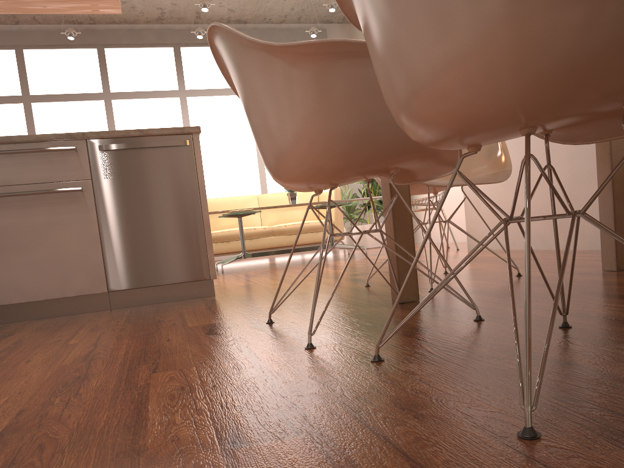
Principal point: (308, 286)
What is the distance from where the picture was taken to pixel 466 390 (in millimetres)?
885

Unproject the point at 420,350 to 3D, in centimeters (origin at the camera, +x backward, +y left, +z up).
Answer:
(-119, -25, -14)

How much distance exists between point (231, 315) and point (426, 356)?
1098mm

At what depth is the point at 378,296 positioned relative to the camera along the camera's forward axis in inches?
85.8

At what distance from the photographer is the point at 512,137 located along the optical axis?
3.02 ft

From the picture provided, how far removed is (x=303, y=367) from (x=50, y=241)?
6.61ft

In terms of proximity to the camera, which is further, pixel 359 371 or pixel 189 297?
pixel 189 297

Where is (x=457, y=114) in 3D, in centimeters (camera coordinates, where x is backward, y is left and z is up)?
(-81, -23, 26)

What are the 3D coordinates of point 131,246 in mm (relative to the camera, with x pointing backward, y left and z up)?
(-2764, 905, 204)

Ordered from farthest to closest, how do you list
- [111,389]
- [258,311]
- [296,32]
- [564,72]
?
[296,32]
[258,311]
[111,389]
[564,72]

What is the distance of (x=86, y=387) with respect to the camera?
1179mm

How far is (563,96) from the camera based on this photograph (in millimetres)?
751

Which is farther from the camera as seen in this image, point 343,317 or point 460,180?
point 460,180

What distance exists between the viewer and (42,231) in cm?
265

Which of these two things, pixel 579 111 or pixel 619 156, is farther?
pixel 619 156

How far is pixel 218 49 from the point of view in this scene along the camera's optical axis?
1515mm

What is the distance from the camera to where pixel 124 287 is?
277cm

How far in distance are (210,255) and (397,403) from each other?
216cm

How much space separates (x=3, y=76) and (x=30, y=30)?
717 mm

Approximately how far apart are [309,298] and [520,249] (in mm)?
2224

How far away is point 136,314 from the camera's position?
8.07 ft

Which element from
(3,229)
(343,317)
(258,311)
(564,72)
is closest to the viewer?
(564,72)

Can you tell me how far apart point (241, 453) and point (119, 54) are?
26.0ft
